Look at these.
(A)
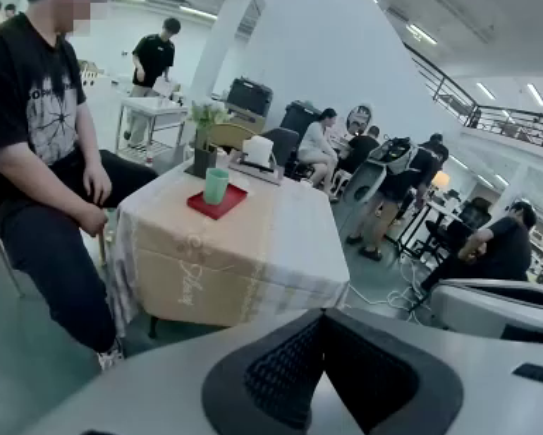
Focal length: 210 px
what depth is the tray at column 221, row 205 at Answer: ~2.1 feet
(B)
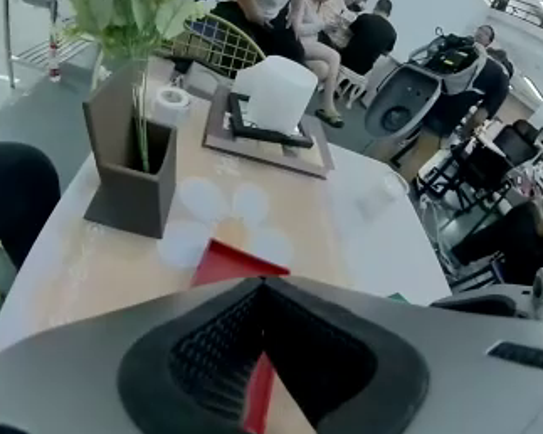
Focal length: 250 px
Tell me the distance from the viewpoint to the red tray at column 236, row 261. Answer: ~1.0 feet
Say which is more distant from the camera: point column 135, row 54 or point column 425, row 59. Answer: point column 425, row 59
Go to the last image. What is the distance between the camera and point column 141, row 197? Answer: ~0.7 feet
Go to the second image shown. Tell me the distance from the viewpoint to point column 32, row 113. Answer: ~3.1 feet
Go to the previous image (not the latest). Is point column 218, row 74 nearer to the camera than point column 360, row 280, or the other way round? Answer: point column 360, row 280
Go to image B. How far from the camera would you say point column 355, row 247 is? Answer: ~1.3 feet
